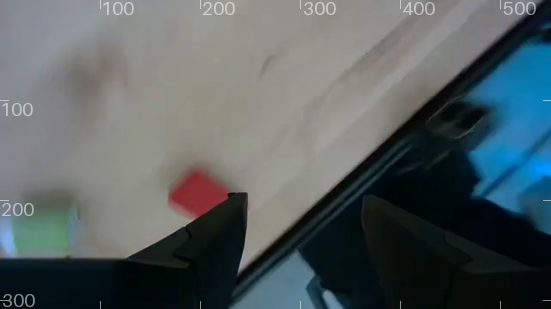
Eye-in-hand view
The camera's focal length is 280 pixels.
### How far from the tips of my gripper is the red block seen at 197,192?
16.1 centimetres

